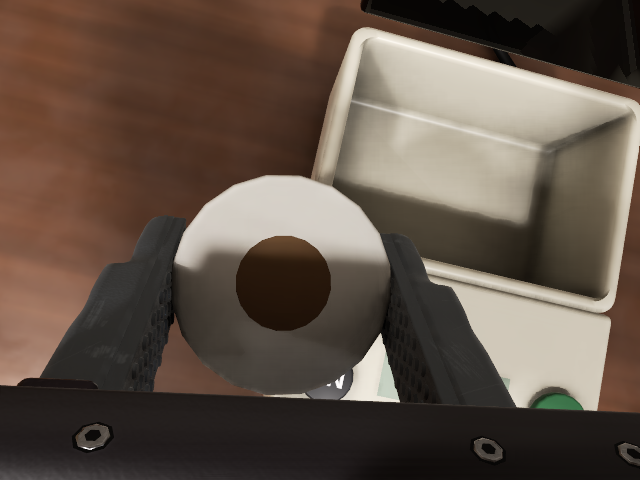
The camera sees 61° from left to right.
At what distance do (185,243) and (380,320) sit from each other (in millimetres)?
53

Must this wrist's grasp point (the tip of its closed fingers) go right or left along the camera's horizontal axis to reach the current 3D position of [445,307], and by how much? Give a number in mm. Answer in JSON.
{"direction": "right", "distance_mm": 41}

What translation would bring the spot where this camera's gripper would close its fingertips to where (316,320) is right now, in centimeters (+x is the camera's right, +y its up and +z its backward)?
(1.1, -1.6, 2.7)

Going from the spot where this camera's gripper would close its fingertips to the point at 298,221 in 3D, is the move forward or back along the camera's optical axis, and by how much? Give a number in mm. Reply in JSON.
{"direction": "back", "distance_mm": 26}

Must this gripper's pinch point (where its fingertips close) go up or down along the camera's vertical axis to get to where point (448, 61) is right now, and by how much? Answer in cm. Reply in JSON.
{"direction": "up", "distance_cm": 8.4}

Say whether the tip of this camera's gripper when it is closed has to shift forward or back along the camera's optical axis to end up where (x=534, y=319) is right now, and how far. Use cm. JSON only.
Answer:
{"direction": "forward", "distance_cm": 7.0}

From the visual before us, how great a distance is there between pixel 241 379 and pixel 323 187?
0.052m

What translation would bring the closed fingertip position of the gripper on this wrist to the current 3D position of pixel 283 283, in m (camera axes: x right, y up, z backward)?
(0.002, -0.007, 0.028)

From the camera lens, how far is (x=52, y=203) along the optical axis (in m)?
0.287

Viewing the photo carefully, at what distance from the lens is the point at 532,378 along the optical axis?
0.231 metres

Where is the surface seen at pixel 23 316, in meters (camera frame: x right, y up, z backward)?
(-0.153, -0.040, -0.280)

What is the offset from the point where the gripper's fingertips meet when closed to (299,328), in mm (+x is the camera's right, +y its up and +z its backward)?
(6, -18, 28)

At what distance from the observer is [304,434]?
2.78 inches

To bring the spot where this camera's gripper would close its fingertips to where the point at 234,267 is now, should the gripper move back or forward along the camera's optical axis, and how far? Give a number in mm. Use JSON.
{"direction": "back", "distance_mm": 28}

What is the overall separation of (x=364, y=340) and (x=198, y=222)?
2.01 inches

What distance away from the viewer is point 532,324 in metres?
0.233

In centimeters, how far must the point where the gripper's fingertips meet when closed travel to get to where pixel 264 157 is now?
14.8

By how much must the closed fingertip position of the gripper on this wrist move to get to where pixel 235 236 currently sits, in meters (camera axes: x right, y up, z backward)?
(-0.010, 0.005, 0.028)

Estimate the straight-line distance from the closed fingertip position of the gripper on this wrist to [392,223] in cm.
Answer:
14.7

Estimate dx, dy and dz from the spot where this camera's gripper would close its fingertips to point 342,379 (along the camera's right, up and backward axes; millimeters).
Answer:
(21, -51, -52)
